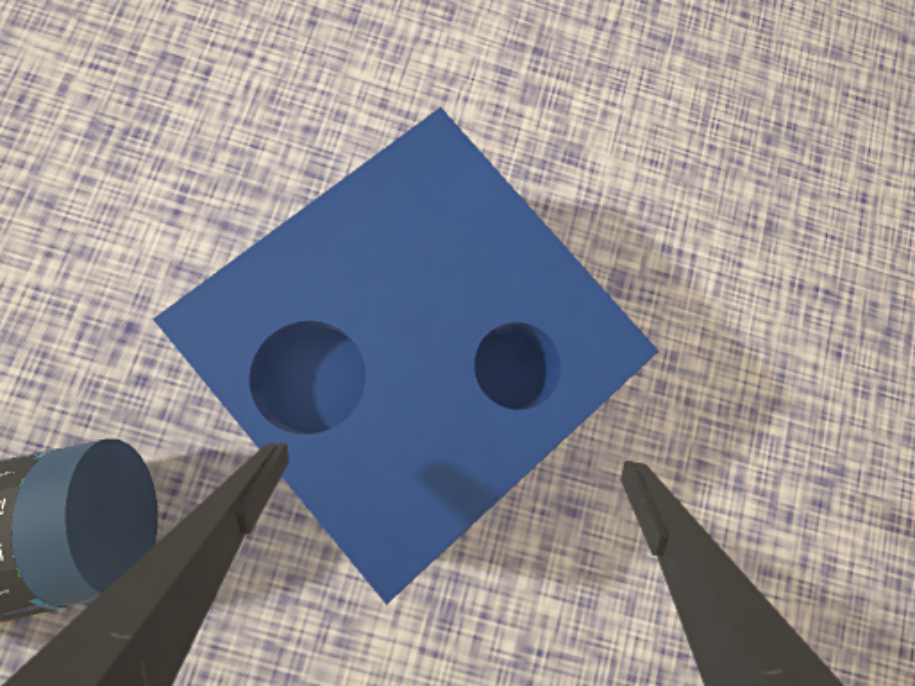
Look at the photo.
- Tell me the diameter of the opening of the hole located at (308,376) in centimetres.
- 3.5 cm
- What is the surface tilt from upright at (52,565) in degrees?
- 69 deg
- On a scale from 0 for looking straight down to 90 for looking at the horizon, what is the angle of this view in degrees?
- 10 deg
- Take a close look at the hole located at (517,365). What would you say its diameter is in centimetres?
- 2.9 cm
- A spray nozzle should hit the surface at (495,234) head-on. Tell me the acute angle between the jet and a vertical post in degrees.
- 0 deg
